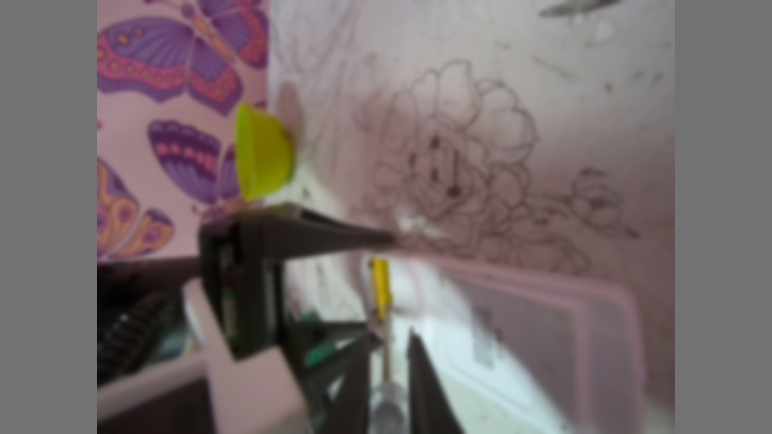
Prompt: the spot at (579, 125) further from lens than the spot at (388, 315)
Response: no

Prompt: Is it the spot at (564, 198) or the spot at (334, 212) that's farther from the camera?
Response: The spot at (334, 212) is farther.

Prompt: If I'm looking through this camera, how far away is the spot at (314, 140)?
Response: Estimated at 262 mm.

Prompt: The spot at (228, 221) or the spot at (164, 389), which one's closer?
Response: The spot at (164, 389).

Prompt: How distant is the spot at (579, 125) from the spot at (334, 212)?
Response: Approximately 198 mm.

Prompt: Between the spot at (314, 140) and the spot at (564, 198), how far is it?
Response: Straight line: 234 mm.

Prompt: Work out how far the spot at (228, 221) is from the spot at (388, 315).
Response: 105 mm

